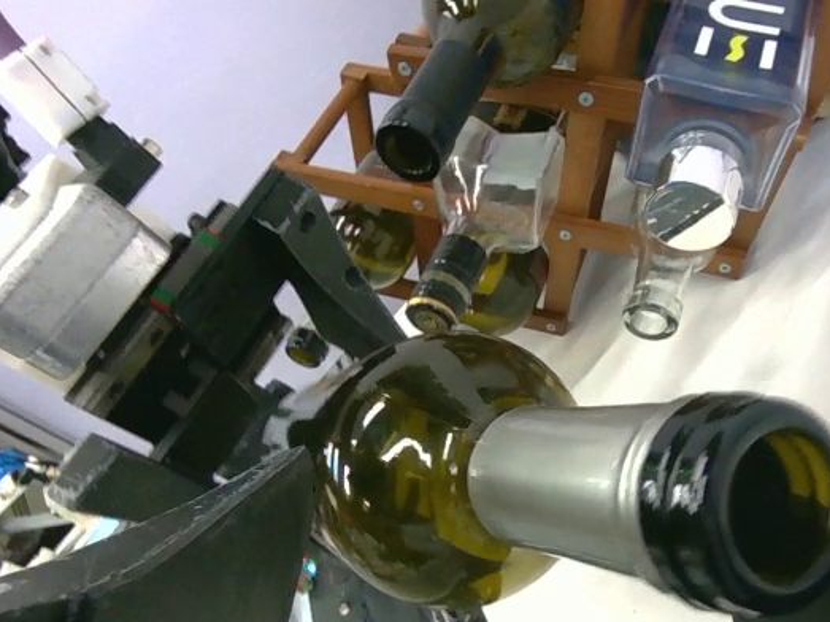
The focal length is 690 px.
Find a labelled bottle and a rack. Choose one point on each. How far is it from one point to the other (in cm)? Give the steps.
Labelled bottle: pixel (727, 83), depth ~ 25.2 cm
Rack: pixel (595, 91), depth ~ 35.5 cm
Gap in the image plane ~ 5.5 cm
Depth gap = 35.5 - 25.2 = 10.3 cm
Straight-line distance = sqrt(gap in the image plane**2 + depth gap**2) = sqrt(5.5**2 + 10.3**2) = 11.7 cm
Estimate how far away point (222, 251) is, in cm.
21.6
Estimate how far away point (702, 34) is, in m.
0.265
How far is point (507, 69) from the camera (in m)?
0.317
